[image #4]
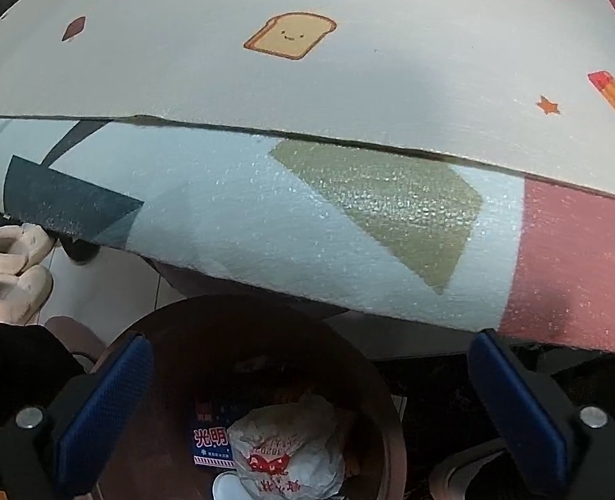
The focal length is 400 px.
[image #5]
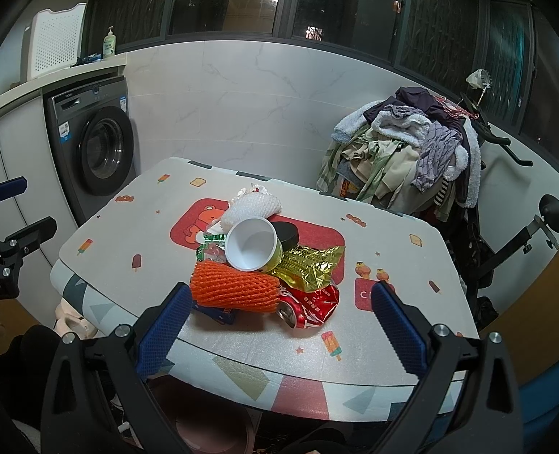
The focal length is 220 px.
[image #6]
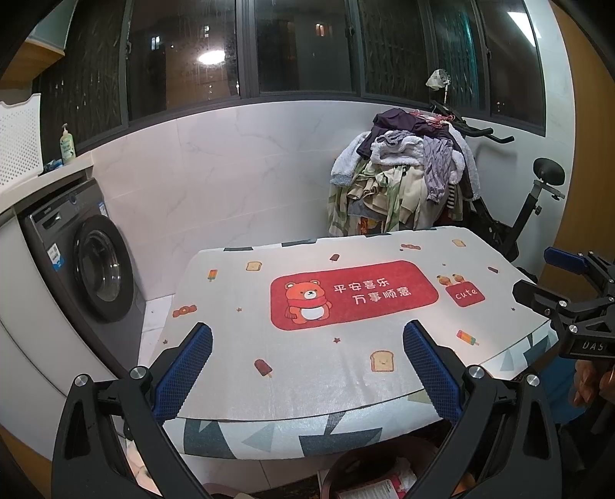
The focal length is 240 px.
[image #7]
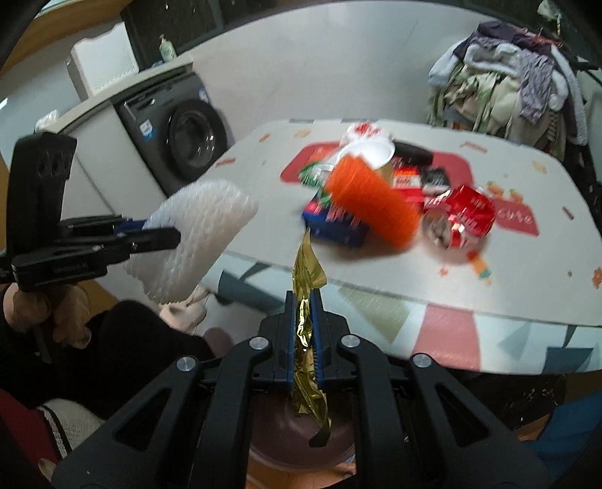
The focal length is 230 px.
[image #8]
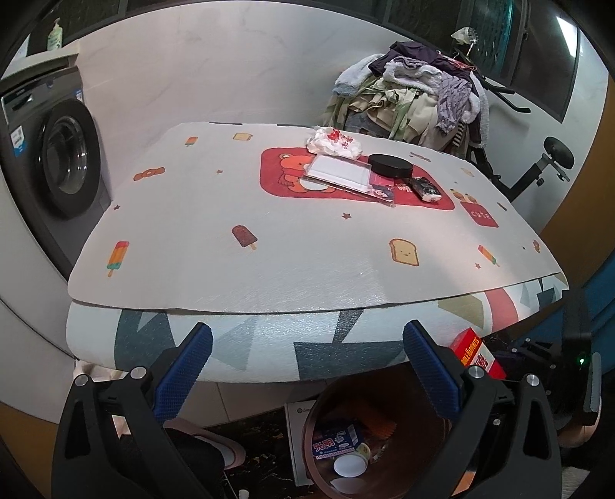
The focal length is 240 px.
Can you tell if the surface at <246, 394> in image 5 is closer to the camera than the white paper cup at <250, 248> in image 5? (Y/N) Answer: Y.
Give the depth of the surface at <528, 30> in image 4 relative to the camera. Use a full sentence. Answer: The picture puts the surface at <528, 30> in image 4 at a depth of 178 mm.
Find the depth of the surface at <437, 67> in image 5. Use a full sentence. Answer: Along the camera's viewing axis, the surface at <437, 67> in image 5 is 1022 mm out.
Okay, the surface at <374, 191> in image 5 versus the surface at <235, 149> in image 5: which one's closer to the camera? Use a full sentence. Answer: Between the surface at <235, 149> in image 5 and the surface at <374, 191> in image 5, the nearer to the camera turns out to be the surface at <374, 191> in image 5.
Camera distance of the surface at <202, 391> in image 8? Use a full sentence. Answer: Looking through the camera, the surface at <202, 391> in image 8 is about 543 mm away.
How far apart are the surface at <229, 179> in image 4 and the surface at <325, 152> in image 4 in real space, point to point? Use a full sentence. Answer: The surface at <229, 179> in image 4 and the surface at <325, 152> in image 4 sit about 41 mm from each other.
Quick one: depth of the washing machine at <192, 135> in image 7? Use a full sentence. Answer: The washing machine at <192, 135> in image 7 has a depth from the camera of 1146 mm.
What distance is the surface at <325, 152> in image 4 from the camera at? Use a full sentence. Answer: The range from the camera to the surface at <325, 152> in image 4 is 156 mm.
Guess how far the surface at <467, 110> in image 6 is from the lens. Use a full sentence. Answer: Along the camera's viewing axis, the surface at <467, 110> in image 6 is 1240 mm out.
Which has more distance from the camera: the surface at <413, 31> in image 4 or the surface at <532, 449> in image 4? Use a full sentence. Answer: Of the two, the surface at <532, 449> in image 4 and the surface at <413, 31> in image 4, the farther is the surface at <413, 31> in image 4.
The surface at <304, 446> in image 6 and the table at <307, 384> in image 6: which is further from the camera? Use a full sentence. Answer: Of the surface at <304, 446> in image 6 and the table at <307, 384> in image 6, the camera is farther from the table at <307, 384> in image 6.
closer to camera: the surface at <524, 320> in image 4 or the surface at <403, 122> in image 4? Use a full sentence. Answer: Of the surface at <524, 320> in image 4 and the surface at <403, 122> in image 4, the one in front from the camera's view is the surface at <524, 320> in image 4.
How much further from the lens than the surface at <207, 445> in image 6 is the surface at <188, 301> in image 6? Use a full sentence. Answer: The extra depth of the surface at <188, 301> in image 6 over the surface at <207, 445> in image 6 is 264 mm.
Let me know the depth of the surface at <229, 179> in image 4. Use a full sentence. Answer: Relative to the camera, the surface at <229, 179> in image 4 sits at a depth of 159 mm.
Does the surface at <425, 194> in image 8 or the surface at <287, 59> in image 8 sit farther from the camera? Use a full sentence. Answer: Between the surface at <425, 194> in image 8 and the surface at <287, 59> in image 8, the one lying at greater depth is the surface at <287, 59> in image 8.
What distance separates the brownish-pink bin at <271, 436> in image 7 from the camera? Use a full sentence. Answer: The range from the camera to the brownish-pink bin at <271, 436> in image 7 is 378 mm.
